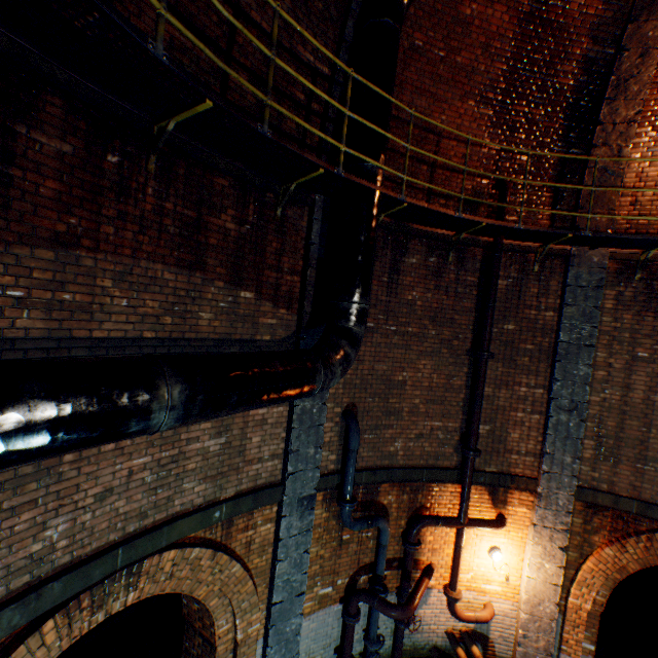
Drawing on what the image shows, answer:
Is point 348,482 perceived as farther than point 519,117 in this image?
No

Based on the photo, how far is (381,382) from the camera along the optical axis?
21.6ft

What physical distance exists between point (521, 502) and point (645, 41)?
8929 mm

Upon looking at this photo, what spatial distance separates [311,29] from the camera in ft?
15.8

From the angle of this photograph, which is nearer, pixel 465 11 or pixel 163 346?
pixel 163 346

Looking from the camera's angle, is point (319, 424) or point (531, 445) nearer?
point (319, 424)

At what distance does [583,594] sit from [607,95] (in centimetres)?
981

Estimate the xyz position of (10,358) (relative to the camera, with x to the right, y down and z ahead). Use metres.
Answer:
(-2.79, 0.26, 2.88)

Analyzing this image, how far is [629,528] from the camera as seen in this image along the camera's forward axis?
6613 millimetres

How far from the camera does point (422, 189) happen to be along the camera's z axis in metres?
6.48

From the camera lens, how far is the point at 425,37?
5.64m

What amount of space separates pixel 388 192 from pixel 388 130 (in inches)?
35.5

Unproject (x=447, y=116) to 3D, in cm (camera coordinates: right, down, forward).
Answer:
(226, -404, 627)

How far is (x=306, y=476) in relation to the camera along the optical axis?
5.76 meters

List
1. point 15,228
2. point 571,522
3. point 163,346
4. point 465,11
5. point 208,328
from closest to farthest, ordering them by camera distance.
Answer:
point 15,228, point 163,346, point 208,328, point 465,11, point 571,522

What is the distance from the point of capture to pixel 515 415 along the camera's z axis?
278 inches

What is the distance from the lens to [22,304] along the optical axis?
2.91m

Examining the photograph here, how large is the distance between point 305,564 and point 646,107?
34.5 ft

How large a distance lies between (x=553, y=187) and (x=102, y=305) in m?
8.19

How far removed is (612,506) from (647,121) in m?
7.50

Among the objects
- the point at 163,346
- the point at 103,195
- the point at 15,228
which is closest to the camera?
the point at 15,228

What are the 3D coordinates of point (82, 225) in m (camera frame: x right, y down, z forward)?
(-2.44, -1.02, 3.26)

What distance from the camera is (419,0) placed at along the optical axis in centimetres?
536
